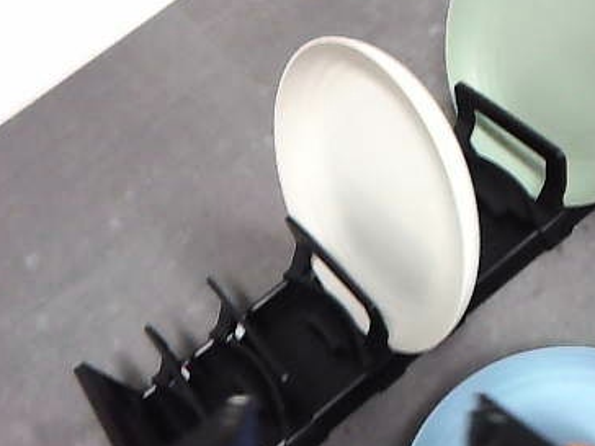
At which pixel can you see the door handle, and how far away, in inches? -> This photo doesn't show any door handle.
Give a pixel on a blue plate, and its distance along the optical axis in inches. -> column 571, row 397, 17.2 inches
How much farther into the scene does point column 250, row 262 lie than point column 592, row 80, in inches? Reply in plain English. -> 5.1 inches behind.
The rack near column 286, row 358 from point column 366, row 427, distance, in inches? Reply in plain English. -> approx 3.1 inches
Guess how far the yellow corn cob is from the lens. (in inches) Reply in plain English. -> I can't see the yellow corn cob here.
